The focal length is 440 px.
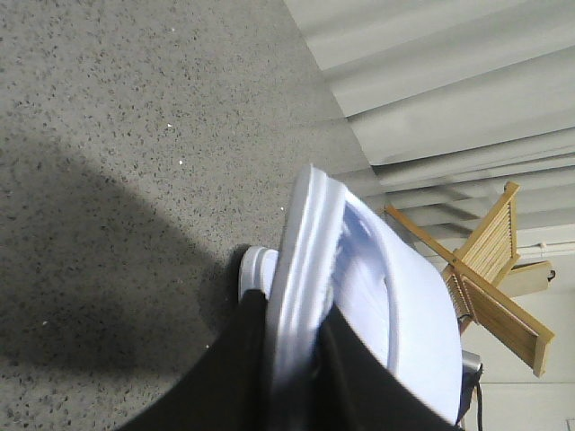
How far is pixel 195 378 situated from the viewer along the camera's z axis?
0.241 feet

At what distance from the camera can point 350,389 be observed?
0.236 feet

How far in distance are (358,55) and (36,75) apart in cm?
53.6

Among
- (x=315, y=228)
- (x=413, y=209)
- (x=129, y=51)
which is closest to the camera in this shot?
(x=315, y=228)

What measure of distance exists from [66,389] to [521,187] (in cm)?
105.5

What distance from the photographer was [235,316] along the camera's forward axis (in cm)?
9.6

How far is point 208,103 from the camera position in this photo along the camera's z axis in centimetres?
37.9

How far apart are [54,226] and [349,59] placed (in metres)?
0.562

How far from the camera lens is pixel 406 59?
71.1cm

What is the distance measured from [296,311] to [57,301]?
0.175 metres

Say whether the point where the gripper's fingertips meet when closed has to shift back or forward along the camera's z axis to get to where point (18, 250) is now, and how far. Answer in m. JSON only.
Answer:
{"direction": "forward", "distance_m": 0.089}

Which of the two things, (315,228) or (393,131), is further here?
(393,131)

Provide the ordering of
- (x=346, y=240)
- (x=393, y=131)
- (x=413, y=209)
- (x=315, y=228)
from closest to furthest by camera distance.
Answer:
(x=315, y=228) → (x=346, y=240) → (x=393, y=131) → (x=413, y=209)

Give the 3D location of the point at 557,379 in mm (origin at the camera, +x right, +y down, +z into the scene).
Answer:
(983, 664, 1628)

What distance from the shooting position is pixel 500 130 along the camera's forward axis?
84.9 centimetres

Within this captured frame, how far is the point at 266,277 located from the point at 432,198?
2.787 feet

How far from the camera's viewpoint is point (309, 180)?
0.107 m

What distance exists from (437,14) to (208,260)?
479mm

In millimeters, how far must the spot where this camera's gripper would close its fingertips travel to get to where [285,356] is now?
28

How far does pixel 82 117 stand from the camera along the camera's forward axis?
251 mm

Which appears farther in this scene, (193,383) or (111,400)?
(111,400)

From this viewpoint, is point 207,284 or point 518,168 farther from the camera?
point 518,168

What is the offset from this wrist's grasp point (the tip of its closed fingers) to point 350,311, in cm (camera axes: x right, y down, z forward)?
(2.3, 0.7, 4.0)

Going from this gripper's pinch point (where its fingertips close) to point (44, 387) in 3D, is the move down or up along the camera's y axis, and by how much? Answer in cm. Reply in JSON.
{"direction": "down", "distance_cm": 5.5}

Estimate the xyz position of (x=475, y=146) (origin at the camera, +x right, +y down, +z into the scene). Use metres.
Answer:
(0.379, -0.103, 0.900)

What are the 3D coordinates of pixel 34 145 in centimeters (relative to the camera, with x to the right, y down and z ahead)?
(-12.6, -2.6, 22.2)

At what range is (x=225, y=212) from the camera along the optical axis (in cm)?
37.5
